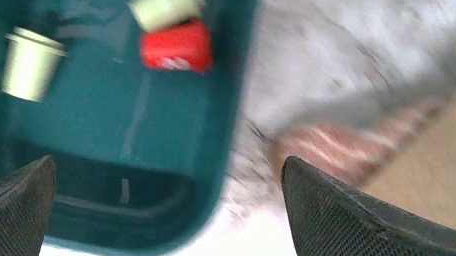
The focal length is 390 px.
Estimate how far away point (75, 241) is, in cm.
21.2
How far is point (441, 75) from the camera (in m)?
0.293
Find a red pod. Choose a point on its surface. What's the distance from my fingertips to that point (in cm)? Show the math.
Where the fingertips would meet: pixel (159, 170), depth ≈ 14.9 cm
Red pod: pixel (182, 47), depth ≈ 25.9 cm
Forward = object depth - fingertip depth = 25.9 - 14.9 = 11.0 cm
Right of the fingertips ≈ 1.1 cm
Down from the fingertips ≈ -6.7 cm
Straight-line distance = √(forward² + right² + down²) = √(11.0² + 1.1² + (-6.7)²) = 12.9 cm
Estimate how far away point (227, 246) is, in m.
0.279
